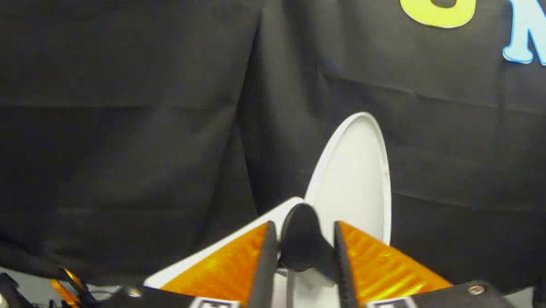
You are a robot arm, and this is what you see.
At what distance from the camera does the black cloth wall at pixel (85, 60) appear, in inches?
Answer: The depth is 24.2 in.
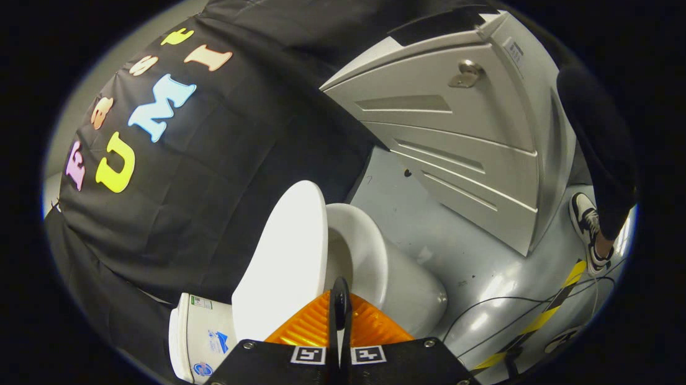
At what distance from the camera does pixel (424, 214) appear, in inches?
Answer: The depth is 28.9 in.
